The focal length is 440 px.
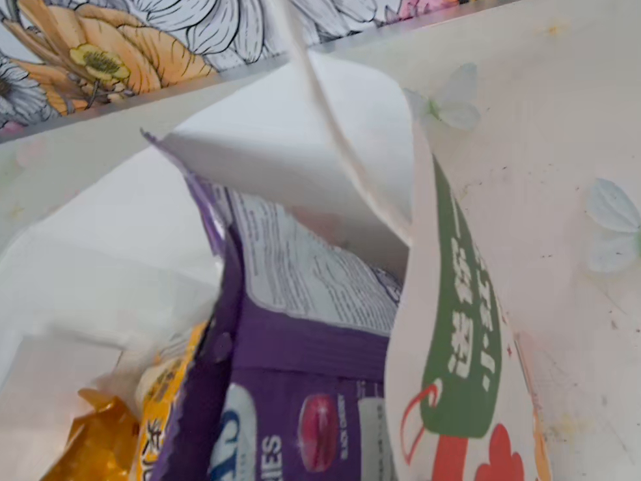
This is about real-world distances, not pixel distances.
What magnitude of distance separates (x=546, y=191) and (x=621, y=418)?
0.624ft

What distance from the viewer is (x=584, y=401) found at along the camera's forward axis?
0.950 ft

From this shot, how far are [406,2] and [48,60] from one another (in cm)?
47.9

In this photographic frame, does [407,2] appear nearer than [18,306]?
No

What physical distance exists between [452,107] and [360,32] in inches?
7.17

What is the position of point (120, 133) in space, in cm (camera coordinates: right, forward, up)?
(-25.4, 66.6, 13.2)

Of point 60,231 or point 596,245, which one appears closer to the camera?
point 60,231

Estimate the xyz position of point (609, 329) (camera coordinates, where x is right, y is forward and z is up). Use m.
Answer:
(0.229, 0.304, -0.066)

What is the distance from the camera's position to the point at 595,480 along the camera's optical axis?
0.880 feet

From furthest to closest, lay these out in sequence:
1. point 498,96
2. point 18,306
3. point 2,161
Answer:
1. point 2,161
2. point 498,96
3. point 18,306

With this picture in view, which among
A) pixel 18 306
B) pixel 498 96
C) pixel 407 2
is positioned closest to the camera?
pixel 18 306

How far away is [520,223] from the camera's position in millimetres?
370

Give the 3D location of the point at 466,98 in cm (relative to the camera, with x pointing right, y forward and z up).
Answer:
(15.9, 45.2, 14.2)

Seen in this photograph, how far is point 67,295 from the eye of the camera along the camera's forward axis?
0.667ft

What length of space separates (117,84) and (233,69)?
17.7 centimetres

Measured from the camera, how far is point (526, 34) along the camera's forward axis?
453 millimetres

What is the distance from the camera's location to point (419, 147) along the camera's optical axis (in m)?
0.089

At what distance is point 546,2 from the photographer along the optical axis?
18.05 inches

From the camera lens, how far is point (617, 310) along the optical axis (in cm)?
30.7

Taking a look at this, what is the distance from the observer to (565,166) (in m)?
0.373

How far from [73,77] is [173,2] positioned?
0.207m

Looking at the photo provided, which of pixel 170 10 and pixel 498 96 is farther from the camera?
pixel 170 10

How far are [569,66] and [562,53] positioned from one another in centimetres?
1.9
